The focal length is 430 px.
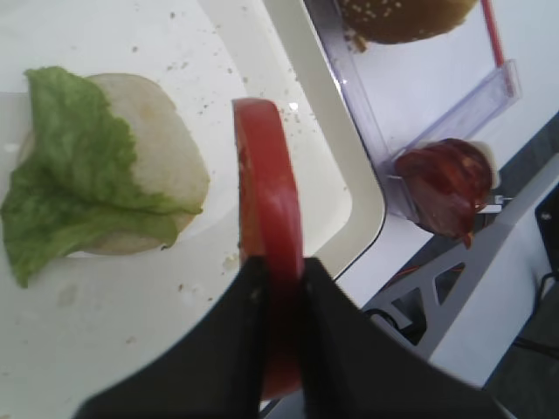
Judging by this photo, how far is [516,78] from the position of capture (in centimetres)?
37.5

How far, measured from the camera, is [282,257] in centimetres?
11.0

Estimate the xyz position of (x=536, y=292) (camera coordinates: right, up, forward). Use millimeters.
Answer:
(264, -106, 444)

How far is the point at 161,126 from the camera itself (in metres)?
0.216

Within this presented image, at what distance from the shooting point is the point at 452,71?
0.340 m

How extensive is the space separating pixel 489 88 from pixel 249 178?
31.9cm

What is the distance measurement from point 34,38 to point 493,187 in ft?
0.911

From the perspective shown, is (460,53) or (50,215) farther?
(460,53)

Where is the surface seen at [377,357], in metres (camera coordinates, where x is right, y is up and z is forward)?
(0.016, -0.027, 0.069)

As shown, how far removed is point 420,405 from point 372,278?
0.289 meters

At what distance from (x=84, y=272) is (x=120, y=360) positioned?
56 millimetres

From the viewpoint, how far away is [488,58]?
36.0cm

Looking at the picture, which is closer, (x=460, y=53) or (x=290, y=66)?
(x=290, y=66)

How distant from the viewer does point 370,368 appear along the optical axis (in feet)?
0.215

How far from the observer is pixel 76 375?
227 mm

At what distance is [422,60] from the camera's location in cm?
32.2

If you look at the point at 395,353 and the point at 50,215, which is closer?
the point at 395,353

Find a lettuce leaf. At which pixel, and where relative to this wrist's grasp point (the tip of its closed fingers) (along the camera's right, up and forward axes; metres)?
[61,183], offset (-0.095, 0.030, 0.064)
